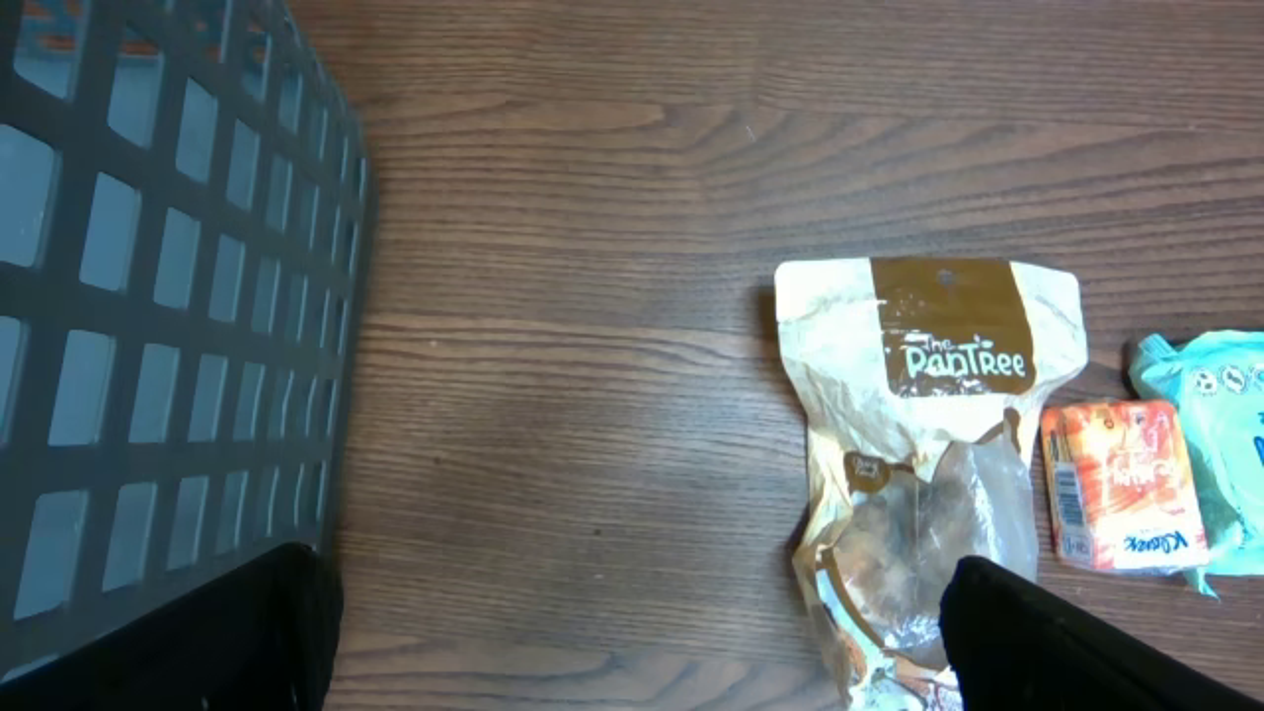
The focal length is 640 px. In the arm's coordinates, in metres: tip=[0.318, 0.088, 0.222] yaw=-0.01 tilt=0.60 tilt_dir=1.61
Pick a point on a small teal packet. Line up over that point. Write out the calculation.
Small teal packet: at (1205, 376)
Where the gripper would land: (645, 490)
Offset right in the image ≈ 0.263 m
Offset up in the image ≈ 0.056 m
Image right, in the arm's axes = (cos(yaw), sin(yaw)) = (cos(-0.01), sin(-0.01)) = (1.000, -0.010)
Image up, in the arm's axes = (-sin(yaw), cos(yaw)) = (0.010, 1.000)
Move = offset right × image right + offset up × image up = 0.263 × (1.000, -0.010) + 0.056 × (0.010, 1.000) = (0.264, 0.053) m
New position = tip + move = (0.318, 0.088) + (0.264, 0.053) = (0.582, 0.141) m
Length of the move = √(0.264² + 0.053²) = 0.269 m
Lined up before moving (within 0.02 m)? 0.269 ≥ 0.02, so no
